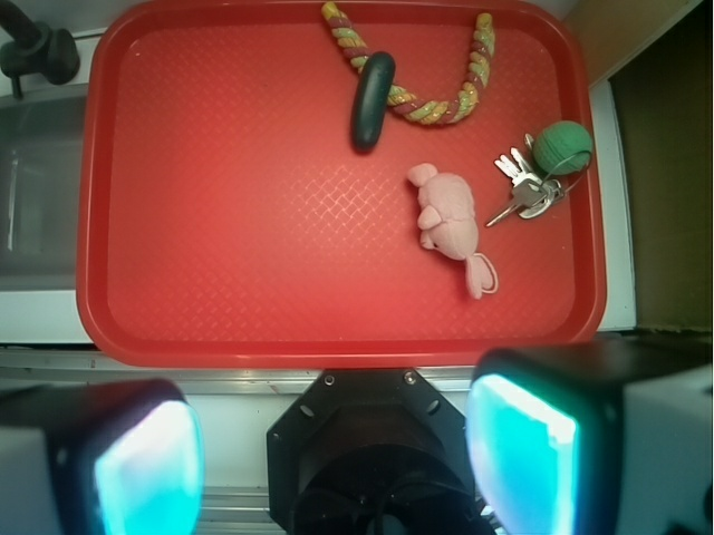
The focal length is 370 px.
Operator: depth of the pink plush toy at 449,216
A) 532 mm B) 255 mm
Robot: B) 255 mm
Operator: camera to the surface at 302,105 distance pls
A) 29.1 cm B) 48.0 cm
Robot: A) 29.1 cm
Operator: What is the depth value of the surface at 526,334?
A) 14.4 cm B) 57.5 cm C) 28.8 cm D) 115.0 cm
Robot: C) 28.8 cm
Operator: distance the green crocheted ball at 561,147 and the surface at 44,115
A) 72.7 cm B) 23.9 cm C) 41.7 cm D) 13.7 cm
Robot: C) 41.7 cm
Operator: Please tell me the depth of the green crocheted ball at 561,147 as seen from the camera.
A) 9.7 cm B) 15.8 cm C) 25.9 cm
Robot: C) 25.9 cm
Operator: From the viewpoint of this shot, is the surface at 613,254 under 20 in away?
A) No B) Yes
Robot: B) Yes
